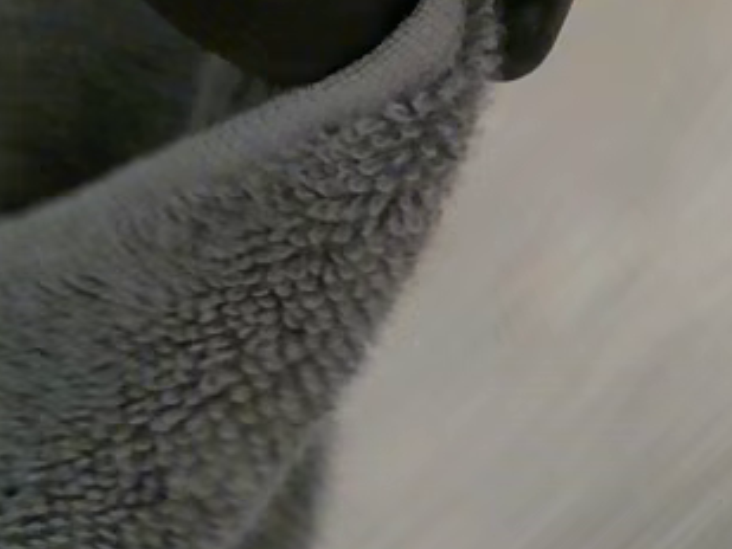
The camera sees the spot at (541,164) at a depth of 665 mm.
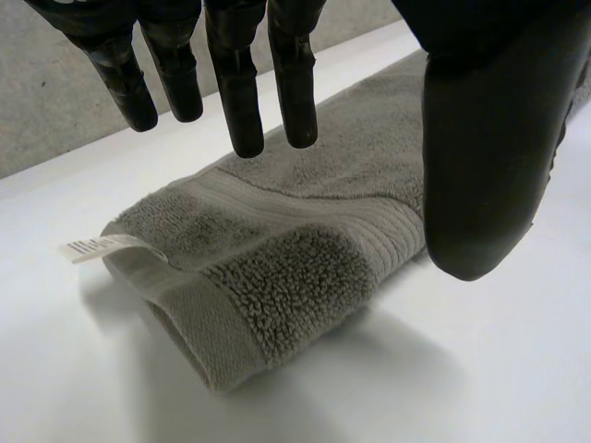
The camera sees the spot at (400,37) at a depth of 730 mm.
